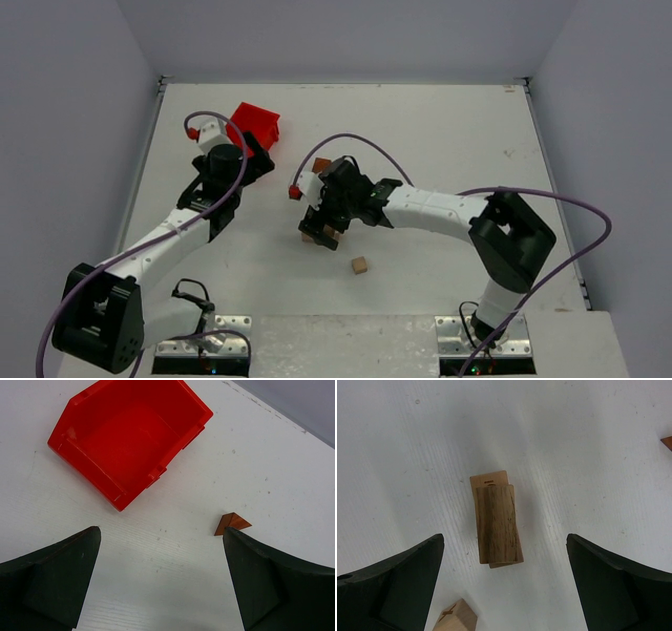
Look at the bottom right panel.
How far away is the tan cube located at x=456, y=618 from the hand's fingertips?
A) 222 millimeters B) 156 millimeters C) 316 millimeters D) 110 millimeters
D)
